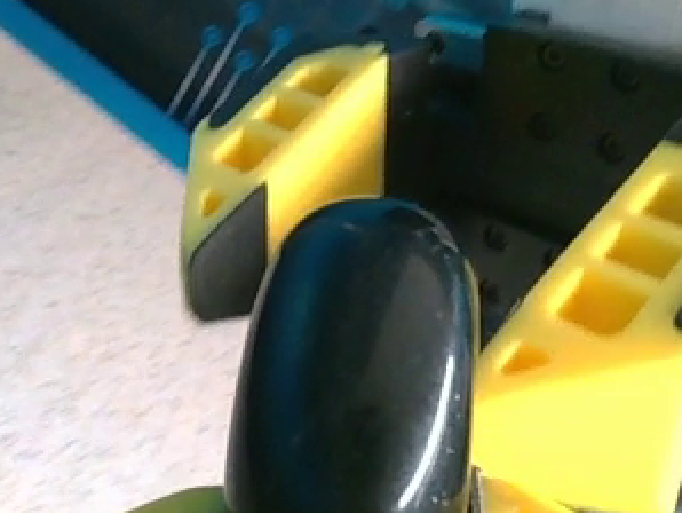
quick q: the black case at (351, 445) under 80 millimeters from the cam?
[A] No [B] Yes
[B] Yes
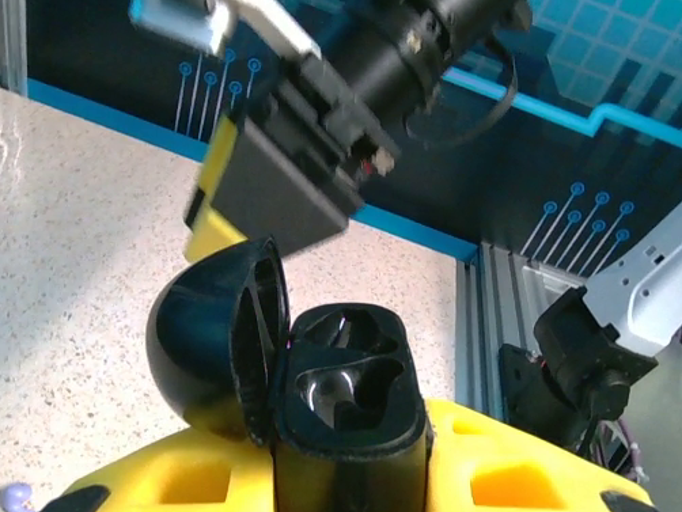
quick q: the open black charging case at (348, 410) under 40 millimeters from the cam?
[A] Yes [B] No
[B] No
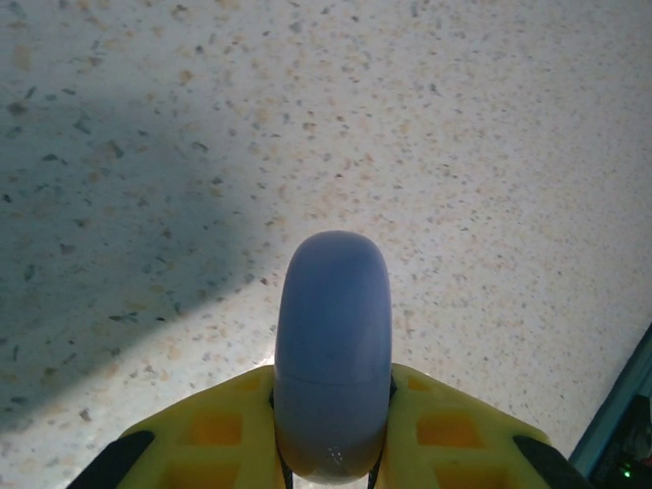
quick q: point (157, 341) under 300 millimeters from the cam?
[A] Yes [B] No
[A] Yes
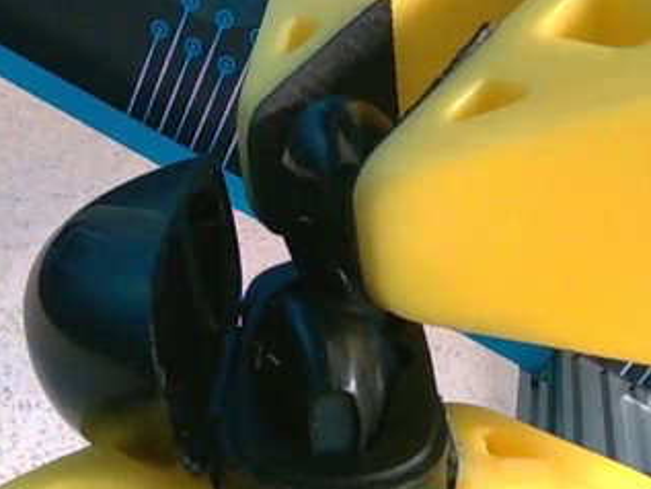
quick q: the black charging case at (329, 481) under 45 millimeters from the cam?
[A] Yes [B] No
[B] No
